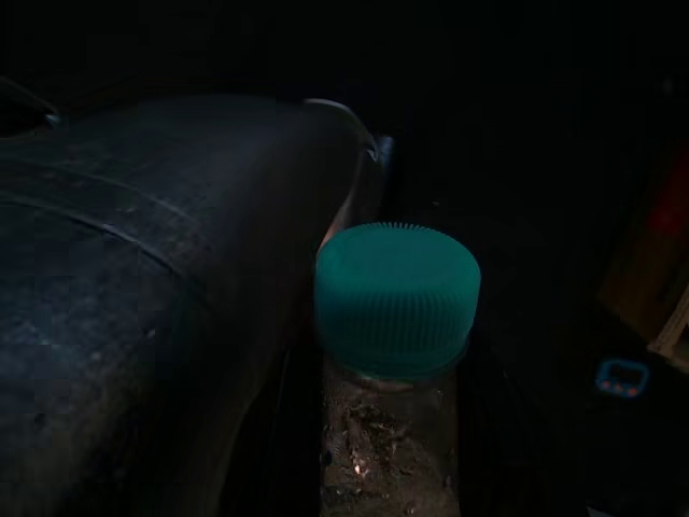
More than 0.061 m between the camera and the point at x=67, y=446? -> Yes.
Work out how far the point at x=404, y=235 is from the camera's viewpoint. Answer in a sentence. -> The camera is separated from the point at x=404, y=235 by 0.081 m.
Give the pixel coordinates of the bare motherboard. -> I can't see the bare motherboard here.
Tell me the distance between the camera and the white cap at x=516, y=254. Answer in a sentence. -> There isn't a white cap in this view.
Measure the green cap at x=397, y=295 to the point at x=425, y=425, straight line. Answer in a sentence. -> distance from the green cap at x=397, y=295 to the point at x=425, y=425 is roughly 0.026 m
